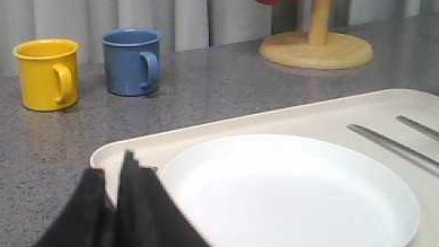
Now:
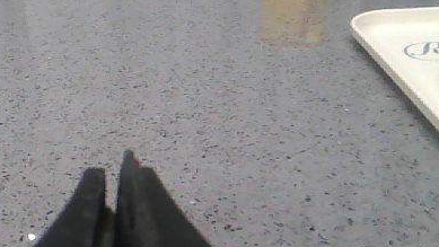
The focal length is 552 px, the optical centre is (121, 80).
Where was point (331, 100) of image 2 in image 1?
hidden
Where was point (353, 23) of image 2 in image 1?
[92, 159]
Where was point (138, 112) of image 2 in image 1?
out of view
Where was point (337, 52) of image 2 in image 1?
hidden
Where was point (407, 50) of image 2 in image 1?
hidden
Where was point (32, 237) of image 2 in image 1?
out of view
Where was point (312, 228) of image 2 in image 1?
out of view
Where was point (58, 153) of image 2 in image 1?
out of view
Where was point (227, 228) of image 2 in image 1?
out of view
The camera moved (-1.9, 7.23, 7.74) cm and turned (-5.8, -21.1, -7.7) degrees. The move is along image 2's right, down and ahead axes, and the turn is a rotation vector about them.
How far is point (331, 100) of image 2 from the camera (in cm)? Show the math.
Same point in image 1: hidden, so can't triangulate
Depth ≈ 32.5 cm
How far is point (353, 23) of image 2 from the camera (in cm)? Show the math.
Same point in image 1: (92, 159)
Lens distortion: small
Without the rotation = (92, 159) rotated by (5.8, 21.1, 7.7) degrees = (293, 114)
Shift in y = 114 - 23 = 91 px
Pixels from centre = 114 - 80 = 34 px
Depth = (focal length * move down - pixels from centre * move ahead) / shift = (552 * 7.23 - 34 * 7.74) / 91 = (3990.96 - 263.16) / 91 = 3727.8 / 91 = 41.0 cm
